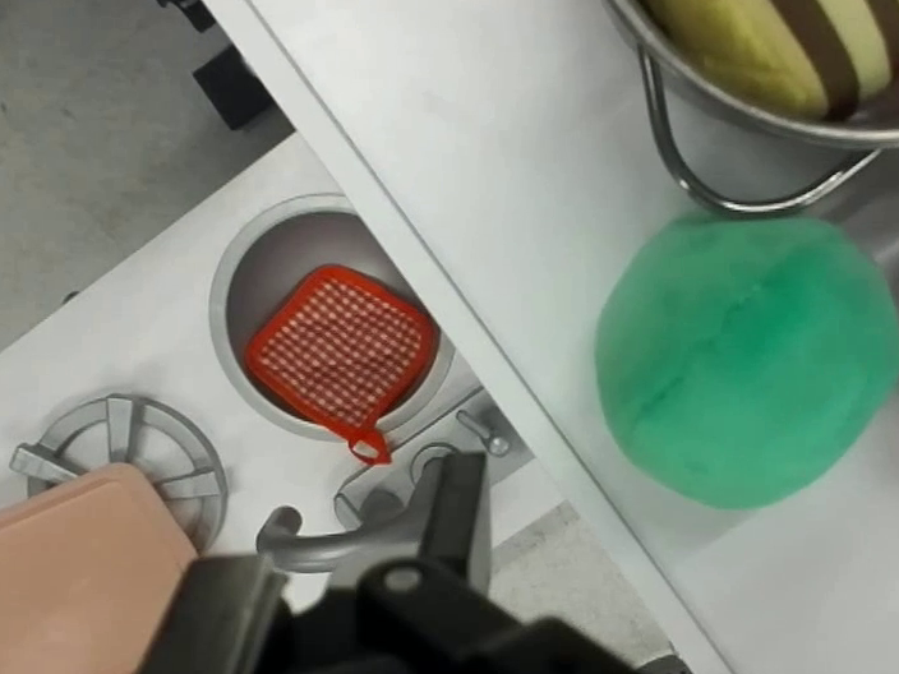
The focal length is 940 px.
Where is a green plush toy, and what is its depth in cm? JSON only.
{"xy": [748, 355], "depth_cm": 18.5}
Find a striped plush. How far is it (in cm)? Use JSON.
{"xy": [788, 4], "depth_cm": 17.9}
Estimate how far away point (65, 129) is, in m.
1.009
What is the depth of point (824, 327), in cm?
18.5
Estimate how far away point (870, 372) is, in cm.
19.2
